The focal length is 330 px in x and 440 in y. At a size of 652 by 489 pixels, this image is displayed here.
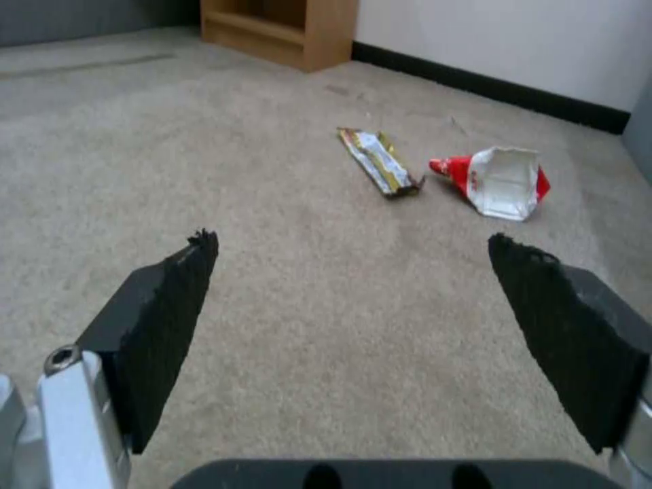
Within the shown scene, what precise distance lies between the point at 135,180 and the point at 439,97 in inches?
33.33

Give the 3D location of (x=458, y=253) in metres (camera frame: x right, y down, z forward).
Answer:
(0.157, 0.007, 0.391)

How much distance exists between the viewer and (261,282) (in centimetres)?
31.1

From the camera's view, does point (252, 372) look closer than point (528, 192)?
Yes

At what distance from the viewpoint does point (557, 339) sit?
91mm

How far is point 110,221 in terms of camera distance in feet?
1.135

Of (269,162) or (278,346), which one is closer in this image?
(278,346)

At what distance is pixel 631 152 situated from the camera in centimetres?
80.8

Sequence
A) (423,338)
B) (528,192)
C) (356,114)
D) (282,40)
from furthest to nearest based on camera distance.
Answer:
1. (282,40)
2. (356,114)
3. (528,192)
4. (423,338)

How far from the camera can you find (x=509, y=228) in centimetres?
45.6

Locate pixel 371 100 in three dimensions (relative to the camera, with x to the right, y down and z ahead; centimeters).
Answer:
(11.9, -27.9, 84.8)

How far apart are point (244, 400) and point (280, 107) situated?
56.5 centimetres

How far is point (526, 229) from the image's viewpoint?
0.462m

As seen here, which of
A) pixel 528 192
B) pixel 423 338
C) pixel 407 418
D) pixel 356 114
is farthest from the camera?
pixel 356 114

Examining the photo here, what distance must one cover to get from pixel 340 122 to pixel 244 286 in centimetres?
45.1

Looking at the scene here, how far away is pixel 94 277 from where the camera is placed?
28.6 cm

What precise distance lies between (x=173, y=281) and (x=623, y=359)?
0.113 metres

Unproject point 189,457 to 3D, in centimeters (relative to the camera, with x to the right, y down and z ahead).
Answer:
(-8.0, 9.4, 19.4)

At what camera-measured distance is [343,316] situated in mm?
293

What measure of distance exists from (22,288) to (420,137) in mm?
641

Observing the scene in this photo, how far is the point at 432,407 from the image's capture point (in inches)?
9.42

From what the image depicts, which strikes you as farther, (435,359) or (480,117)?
(480,117)

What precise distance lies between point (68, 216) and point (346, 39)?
3.298ft
